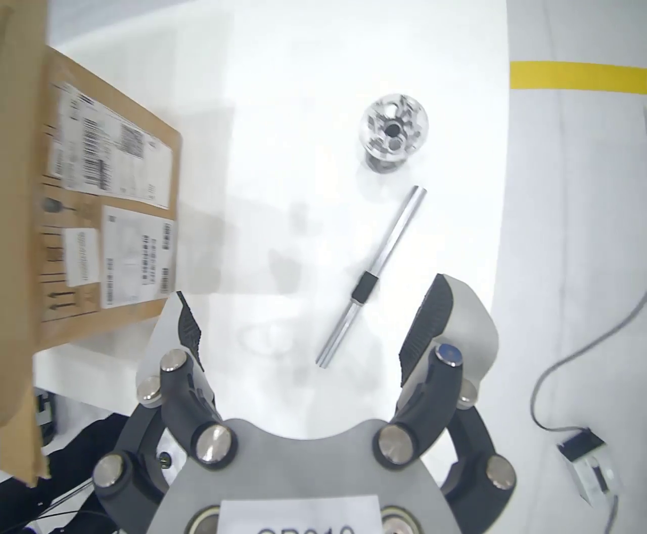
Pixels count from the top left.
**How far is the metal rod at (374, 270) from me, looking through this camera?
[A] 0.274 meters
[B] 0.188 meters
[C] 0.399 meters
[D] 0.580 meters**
[A]

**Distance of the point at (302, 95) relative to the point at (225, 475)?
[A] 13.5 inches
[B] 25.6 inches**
[A]

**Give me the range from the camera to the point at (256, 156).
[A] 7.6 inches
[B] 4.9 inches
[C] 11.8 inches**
[C]

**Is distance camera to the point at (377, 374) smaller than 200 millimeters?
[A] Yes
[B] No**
[B]

